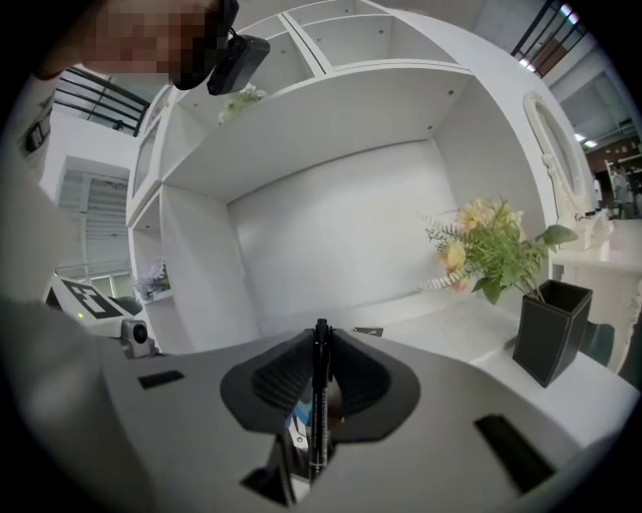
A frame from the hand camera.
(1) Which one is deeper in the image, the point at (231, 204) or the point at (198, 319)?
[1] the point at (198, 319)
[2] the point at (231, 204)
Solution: [2] the point at (231, 204)
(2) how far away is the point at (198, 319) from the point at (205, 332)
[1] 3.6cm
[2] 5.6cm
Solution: [1] 3.6cm
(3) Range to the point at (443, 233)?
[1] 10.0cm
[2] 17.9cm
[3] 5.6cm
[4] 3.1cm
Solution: [2] 17.9cm
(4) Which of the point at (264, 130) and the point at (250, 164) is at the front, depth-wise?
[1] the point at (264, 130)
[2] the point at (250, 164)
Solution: [1] the point at (264, 130)
